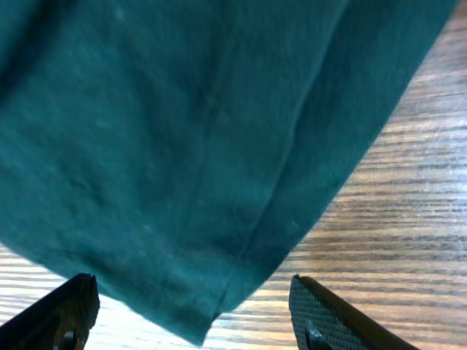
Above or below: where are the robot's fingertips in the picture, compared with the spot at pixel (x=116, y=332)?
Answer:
above
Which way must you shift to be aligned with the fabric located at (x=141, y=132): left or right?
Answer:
left
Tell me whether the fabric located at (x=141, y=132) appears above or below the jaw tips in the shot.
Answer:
above
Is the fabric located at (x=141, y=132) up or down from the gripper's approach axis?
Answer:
up
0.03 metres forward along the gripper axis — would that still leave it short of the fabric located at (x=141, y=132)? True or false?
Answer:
false
